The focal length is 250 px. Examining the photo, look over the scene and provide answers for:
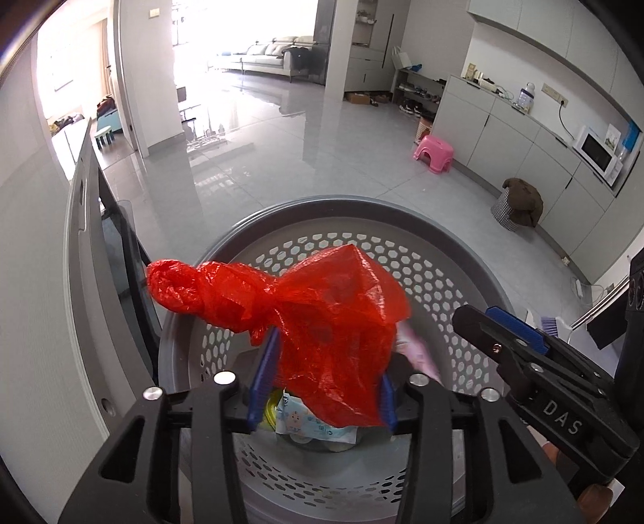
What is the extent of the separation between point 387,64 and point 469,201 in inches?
107.24

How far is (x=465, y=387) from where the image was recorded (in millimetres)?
186

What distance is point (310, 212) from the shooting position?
8.14 inches

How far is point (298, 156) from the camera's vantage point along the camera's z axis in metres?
1.65

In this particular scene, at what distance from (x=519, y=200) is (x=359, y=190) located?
1176mm

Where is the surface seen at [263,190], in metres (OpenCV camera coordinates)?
(-0.344, -0.462, 1.365)

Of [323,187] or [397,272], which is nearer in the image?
[397,272]

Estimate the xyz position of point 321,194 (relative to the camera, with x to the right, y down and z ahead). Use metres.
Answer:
(-0.003, -0.440, 1.395)

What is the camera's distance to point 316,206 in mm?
205

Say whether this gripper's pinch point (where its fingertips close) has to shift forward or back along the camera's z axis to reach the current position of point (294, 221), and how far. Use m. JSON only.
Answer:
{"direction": "forward", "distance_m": 0.074}

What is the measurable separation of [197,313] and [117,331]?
9.25 inches

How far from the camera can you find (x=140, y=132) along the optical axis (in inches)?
56.07

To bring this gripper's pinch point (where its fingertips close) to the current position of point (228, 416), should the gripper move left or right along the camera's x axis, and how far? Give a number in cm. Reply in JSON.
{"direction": "left", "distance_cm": 2.8}

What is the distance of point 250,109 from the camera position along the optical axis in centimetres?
228.5

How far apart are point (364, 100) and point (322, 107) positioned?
0.70 m

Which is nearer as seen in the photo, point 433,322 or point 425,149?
point 433,322

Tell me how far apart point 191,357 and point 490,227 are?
1.84m

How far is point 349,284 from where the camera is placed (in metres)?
0.10

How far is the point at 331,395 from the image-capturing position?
9.7cm

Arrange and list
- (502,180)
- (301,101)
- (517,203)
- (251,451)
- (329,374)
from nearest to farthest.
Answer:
(329,374) < (251,451) < (517,203) < (502,180) < (301,101)

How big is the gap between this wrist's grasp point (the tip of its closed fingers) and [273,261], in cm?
10.9

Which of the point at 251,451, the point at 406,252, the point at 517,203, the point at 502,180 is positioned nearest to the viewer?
the point at 251,451

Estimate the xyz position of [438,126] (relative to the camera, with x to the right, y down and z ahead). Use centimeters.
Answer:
(101.8, -125.5, 173.4)

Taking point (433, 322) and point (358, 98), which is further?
point (358, 98)

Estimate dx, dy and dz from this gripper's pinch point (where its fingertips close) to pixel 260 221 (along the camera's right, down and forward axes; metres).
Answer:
(-0.047, -0.072, 0.054)

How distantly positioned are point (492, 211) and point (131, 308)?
6.996 feet

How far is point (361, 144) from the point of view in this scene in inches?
74.26
